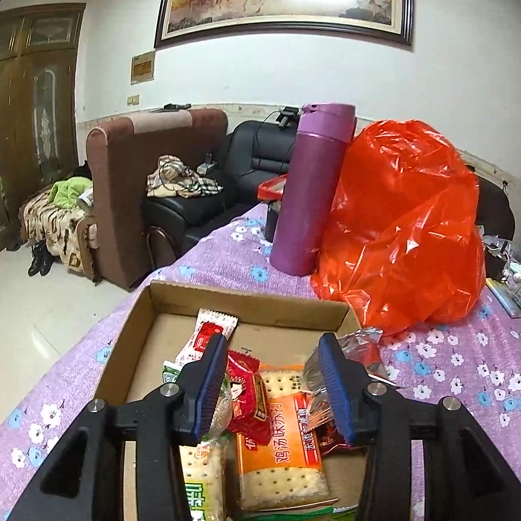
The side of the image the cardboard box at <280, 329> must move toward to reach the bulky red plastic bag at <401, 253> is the right.
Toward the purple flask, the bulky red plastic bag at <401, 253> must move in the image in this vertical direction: up.
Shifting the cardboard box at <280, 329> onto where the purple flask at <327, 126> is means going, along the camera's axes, 5cm to the right, 22cm up and 1cm back.
